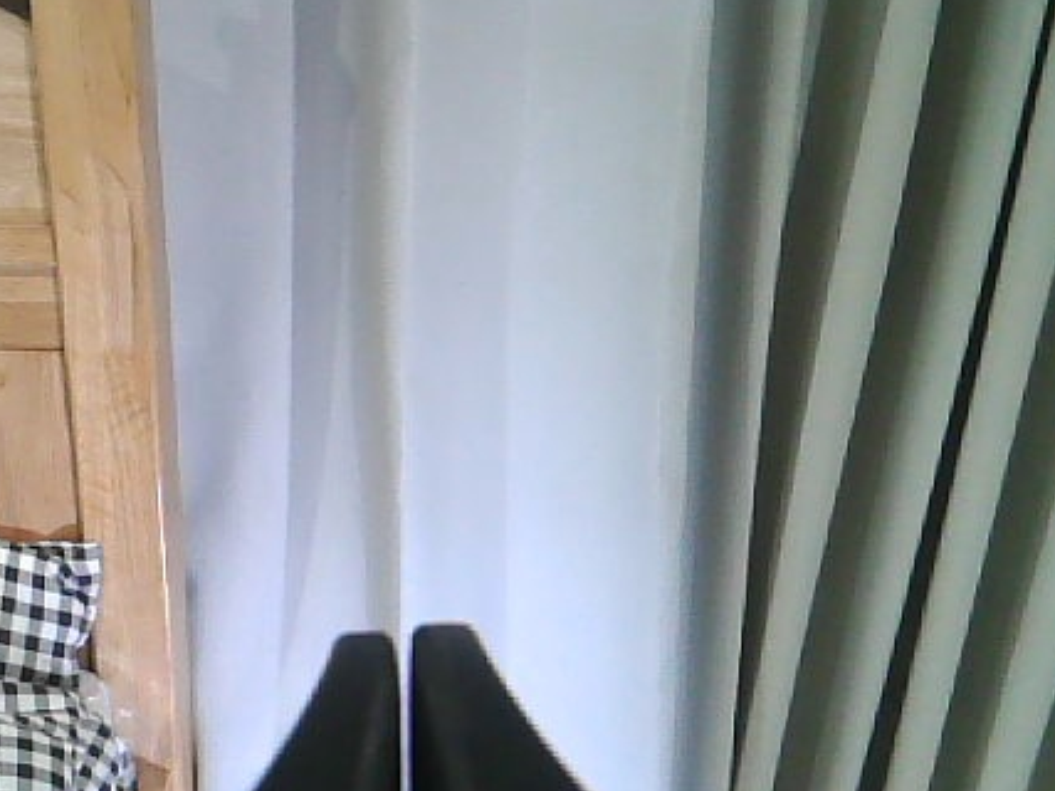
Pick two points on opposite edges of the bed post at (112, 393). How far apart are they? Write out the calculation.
Actual size: about 6.8 cm
Opposite edges: (71, 397), (172, 389)
Apparent size = sqrt((172 - 71)^2 + (397 - 389)^2) = 101 px
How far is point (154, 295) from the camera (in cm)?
82.1
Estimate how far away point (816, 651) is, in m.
1.175
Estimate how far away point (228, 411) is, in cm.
96.7
